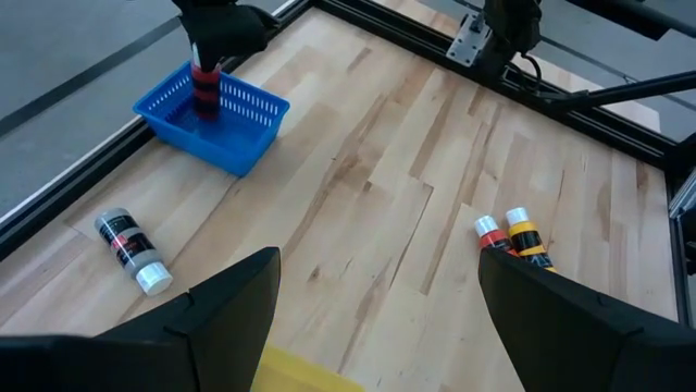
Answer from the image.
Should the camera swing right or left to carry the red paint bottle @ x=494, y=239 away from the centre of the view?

left

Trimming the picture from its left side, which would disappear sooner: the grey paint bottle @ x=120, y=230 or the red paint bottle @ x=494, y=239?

the grey paint bottle

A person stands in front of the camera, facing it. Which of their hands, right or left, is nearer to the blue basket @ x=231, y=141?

right

